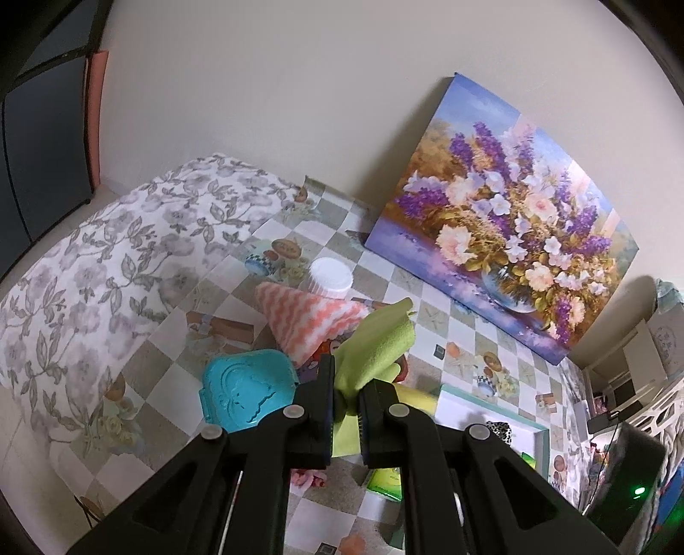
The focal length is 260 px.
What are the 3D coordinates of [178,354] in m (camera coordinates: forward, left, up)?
(0.266, 0.196, -0.074)

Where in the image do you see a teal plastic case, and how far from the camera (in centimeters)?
(248, 389), 19.4 centimeters

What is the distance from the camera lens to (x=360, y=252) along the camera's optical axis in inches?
19.69

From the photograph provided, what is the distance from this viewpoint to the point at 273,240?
0.442 metres

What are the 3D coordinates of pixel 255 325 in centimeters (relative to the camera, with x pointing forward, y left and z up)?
(33.2, 11.3, -4.2)

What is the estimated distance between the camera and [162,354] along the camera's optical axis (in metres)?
0.258

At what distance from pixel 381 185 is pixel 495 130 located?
10.92 inches

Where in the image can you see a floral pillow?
[107, 265]

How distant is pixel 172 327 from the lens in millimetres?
284

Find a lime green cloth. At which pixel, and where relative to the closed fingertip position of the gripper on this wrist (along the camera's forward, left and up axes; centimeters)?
[376, 346], offset (-2.2, -1.5, 1.2)

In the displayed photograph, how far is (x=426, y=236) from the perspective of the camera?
470mm

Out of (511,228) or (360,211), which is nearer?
(511,228)

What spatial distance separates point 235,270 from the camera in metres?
0.376

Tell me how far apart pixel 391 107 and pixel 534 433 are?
2.316 ft

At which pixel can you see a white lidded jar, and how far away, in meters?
(331,278), 0.285 meters

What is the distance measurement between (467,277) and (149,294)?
0.552 m

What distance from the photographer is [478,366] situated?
0.416 metres

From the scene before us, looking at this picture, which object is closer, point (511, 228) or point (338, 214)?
point (511, 228)

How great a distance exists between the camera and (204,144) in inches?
23.25

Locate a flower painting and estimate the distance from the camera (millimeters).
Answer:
(513, 222), 409 millimeters

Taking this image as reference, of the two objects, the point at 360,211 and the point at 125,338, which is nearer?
the point at 125,338

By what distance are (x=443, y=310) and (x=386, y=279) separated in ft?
0.422
